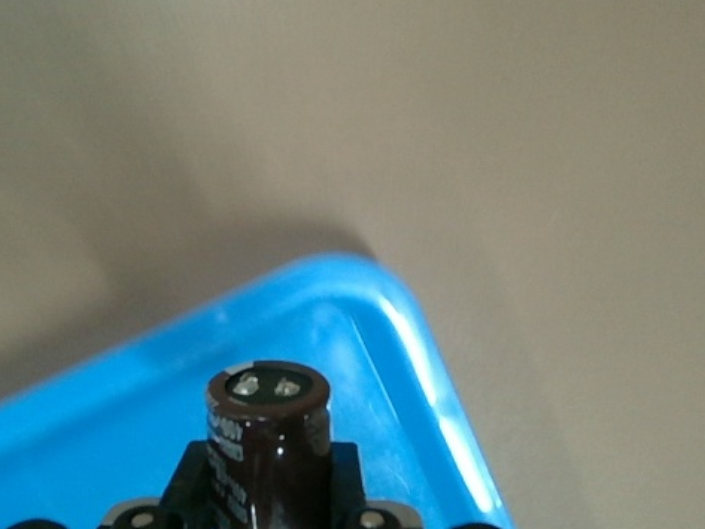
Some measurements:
Question: Which one is closer up, the spot at pixel <248, 392> or the spot at pixel <11, 236>?
Options: the spot at pixel <11, 236> | the spot at pixel <248, 392>
Answer: the spot at pixel <248, 392>

Question: Figure out whether the spot at pixel <39, 358> or the spot at pixel <590, 380> is nearer the camera.
Options: the spot at pixel <590, 380> | the spot at pixel <39, 358>
Answer: the spot at pixel <39, 358>

Question: What's the camera depth reading for the spot at pixel <201, 452>?
Options: 14.9 cm | 32.4 cm | 70.5 cm | 6.9 cm
Answer: 14.9 cm

Question: What depth would a depth sensor at the camera report for the spot at pixel <540, 90>?
Options: 24.3 cm | 94.1 cm | 12.4 cm | 47.8 cm
Answer: 24.3 cm

Question: Find the distance between the spot at pixel <389, 240> and the camera.
Options: 45.7 cm | 13.0 cm | 24.3 cm
Answer: 24.3 cm

Question: how far between the spot at pixel <248, 392> and the spot at pixel <11, 236>
Options: 26.8 cm | 13.7 cm
Answer: 13.7 cm

Question: Work out how far the spot at pixel <590, 380> is from the spot at pixel <39, 358>.
Options: 24.2 cm | 14.4 cm
Answer: 24.2 cm

